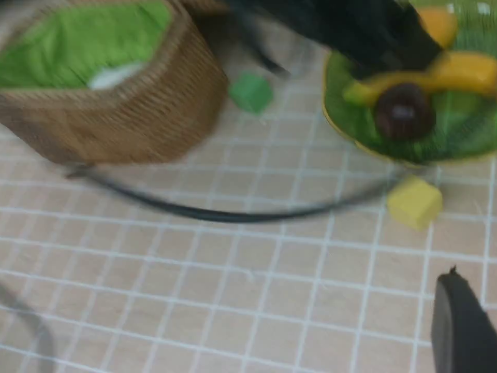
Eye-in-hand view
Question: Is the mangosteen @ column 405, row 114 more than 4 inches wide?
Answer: no

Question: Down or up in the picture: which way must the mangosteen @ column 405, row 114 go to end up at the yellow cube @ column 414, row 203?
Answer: down

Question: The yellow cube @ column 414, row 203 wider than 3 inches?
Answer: no

